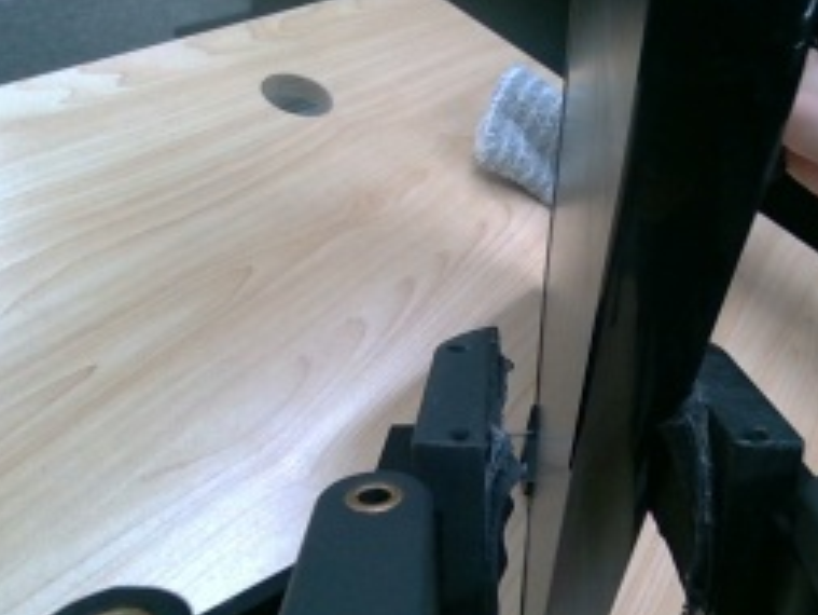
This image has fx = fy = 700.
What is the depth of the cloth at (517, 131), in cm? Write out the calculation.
Real size ~ 7.7 cm
Edges: (514, 180), (523, 70)
Size in the image = sqrt((523 - 514)**2 + (180 - 70)**2) = 110 px
Distance = focal length * real size / size in the image = 700 * 7.7 / 110 = 49.0 cm
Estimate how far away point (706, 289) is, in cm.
7.6
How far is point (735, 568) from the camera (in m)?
0.081
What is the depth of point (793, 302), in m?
0.551
